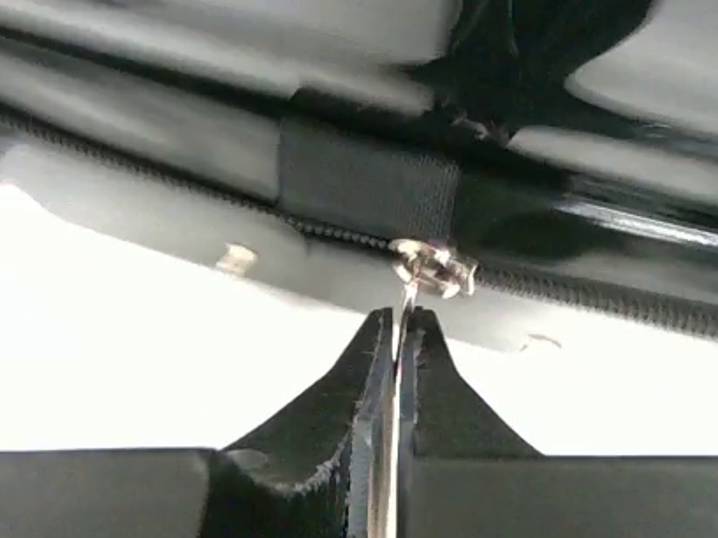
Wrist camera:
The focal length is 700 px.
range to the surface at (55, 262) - 24.3 centimeters
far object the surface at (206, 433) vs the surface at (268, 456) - the surface at (206, 433)
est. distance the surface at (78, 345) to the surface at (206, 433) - 5.0 centimeters
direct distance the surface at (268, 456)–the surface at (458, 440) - 2.2 centimeters
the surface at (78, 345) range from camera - 22.9 centimeters
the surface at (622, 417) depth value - 21.9 centimeters
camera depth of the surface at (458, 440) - 8.3 centimeters
